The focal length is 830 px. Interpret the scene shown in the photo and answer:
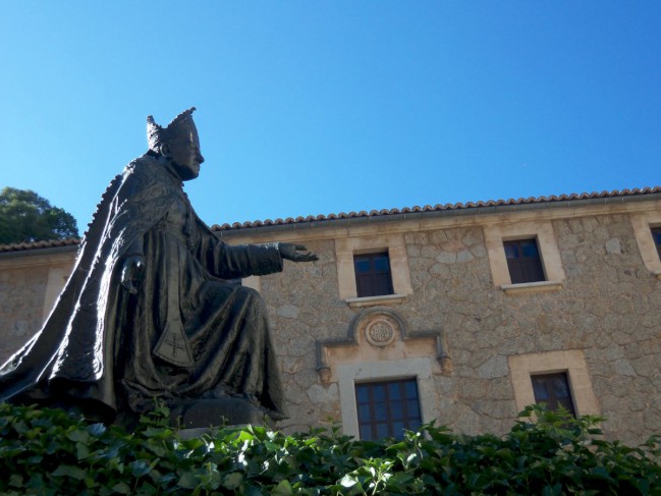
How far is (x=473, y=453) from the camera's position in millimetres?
3516

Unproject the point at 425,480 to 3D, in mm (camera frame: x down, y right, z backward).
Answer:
(917, 374, -3266)

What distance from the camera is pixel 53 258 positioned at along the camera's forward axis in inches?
605

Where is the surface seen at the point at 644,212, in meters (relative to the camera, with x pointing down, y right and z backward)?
(-0.67, 5.86, -15.45)

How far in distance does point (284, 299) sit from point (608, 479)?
1159cm

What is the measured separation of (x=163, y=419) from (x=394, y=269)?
11373 mm

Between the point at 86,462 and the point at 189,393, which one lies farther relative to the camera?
the point at 189,393

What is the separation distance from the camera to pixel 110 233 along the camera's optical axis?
4695 millimetres

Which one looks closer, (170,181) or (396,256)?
(170,181)

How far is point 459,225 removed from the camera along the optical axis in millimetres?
15494

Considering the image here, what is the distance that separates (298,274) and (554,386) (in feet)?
16.0

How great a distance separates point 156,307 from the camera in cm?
454

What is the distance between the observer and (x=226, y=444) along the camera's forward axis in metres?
3.46

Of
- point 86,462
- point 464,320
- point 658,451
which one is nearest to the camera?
point 86,462

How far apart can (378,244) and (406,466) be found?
12148 mm

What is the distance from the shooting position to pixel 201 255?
5335 mm

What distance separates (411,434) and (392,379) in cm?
1077

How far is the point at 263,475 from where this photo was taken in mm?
3176

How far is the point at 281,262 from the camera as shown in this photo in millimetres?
5433

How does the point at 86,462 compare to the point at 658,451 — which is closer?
the point at 86,462

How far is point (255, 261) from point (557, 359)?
32.2 ft

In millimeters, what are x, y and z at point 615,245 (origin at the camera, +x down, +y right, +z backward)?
(-37, 5227, -15167)

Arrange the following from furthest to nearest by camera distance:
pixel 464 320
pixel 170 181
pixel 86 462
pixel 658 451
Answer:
pixel 464 320, pixel 170 181, pixel 658 451, pixel 86 462
